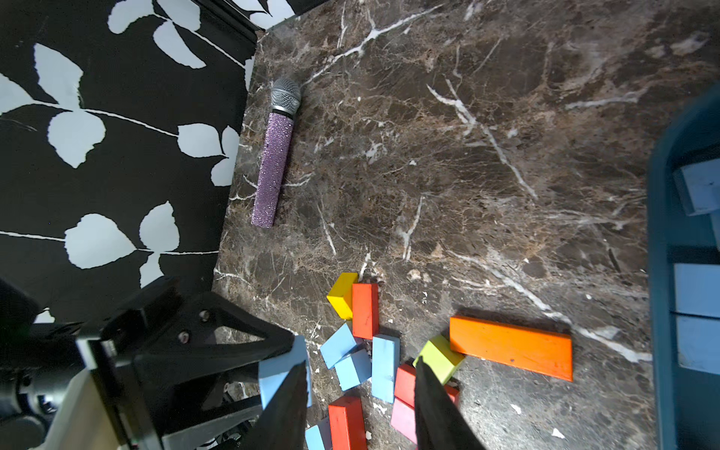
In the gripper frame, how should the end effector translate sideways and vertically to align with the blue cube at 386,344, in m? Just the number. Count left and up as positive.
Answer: (-0.031, -0.142)
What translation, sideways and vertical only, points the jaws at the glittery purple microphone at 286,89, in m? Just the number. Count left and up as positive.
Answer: (+0.118, +0.097)
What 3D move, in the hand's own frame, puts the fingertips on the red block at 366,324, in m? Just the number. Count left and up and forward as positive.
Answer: (-0.009, -0.139, +0.161)
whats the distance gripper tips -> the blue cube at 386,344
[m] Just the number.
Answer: 0.199
